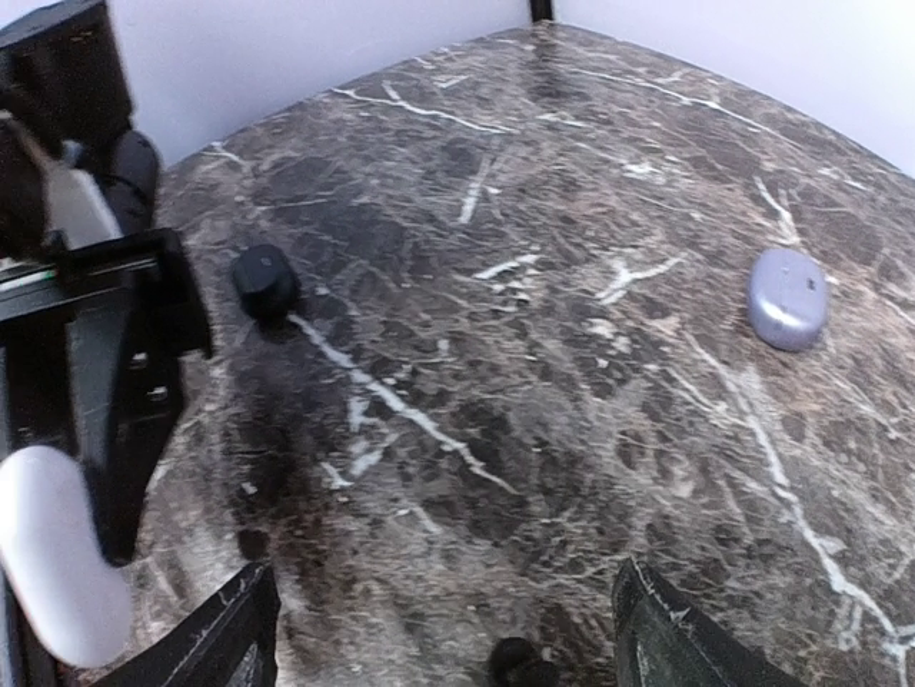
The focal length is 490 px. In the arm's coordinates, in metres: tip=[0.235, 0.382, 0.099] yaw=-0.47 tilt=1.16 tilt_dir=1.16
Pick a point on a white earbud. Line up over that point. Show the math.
White earbud: at (75, 597)
Spot straight below the gripper: (483, 638)
Offset right in the picture ≈ -0.097 m
Offset up in the picture ≈ -0.012 m (as if seen from straight overhead; perspective puts the point's pixel above the landing spot)
Picture right, in the arm's axes = (cos(yaw), sin(yaw)) = (cos(-0.47), sin(-0.47)) = (0.892, -0.453)
Picture up, in the arm's axes = (-sin(yaw), cos(yaw)) = (0.453, 0.892)
Move = offset right * picture right + offset up * picture up = -0.097 * (0.892, -0.453) + (-0.012) * (0.453, 0.892) = (-0.092, 0.033) m
Target = tip + move = (0.235, 0.382) + (-0.092, 0.033) = (0.143, 0.415) m
Distance to move = sqrt((-0.092)^2 + 0.033^2) = 0.098 m
Lined up before moving (within 0.02 m)? 0.098 >= 0.02, so no
